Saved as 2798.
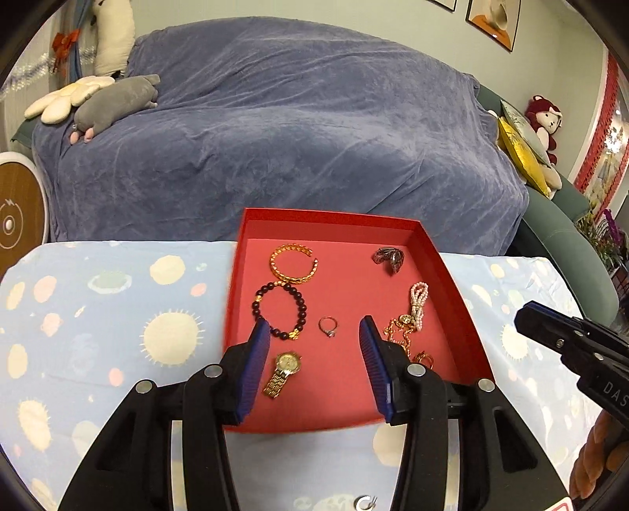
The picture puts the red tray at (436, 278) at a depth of 28 centimetres.
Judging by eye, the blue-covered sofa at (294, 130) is 65 centimetres from the camera.
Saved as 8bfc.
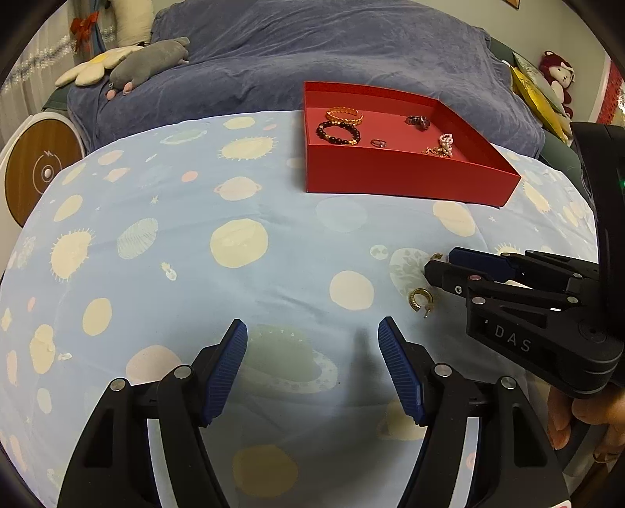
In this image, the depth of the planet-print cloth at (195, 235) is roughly 18 centimetres.
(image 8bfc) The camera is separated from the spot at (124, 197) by 20 centimetres.
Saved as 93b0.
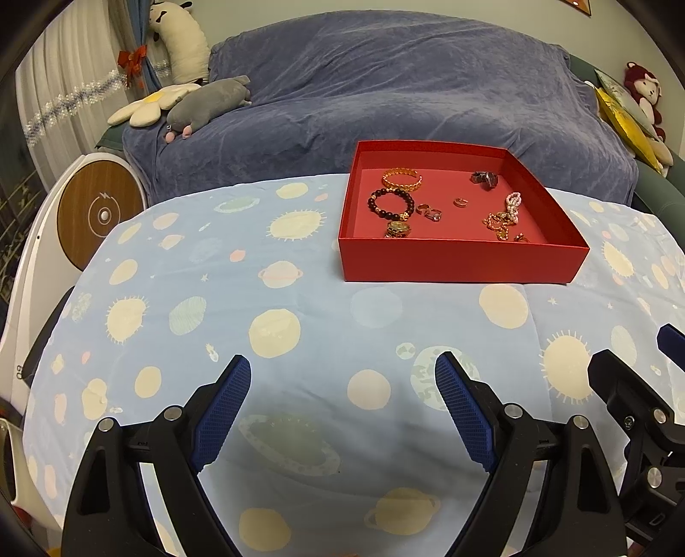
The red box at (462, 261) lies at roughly 20 centimetres from the camera.
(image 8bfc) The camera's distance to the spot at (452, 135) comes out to 29 centimetres.
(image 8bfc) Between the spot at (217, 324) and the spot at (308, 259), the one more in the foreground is the spot at (217, 324).
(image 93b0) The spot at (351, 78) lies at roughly 87 centimetres from the camera.
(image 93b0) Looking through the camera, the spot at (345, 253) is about 21 centimetres away.
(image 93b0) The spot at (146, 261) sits 29 centimetres from the camera.
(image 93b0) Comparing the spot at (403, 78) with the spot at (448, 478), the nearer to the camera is the spot at (448, 478).
